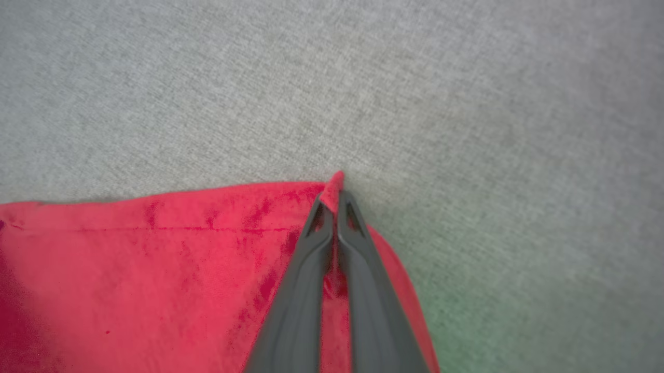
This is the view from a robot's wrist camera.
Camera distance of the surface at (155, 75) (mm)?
roughly 112 mm
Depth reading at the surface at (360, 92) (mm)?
roughly 102 mm
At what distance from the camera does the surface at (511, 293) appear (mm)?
roughly 92 mm
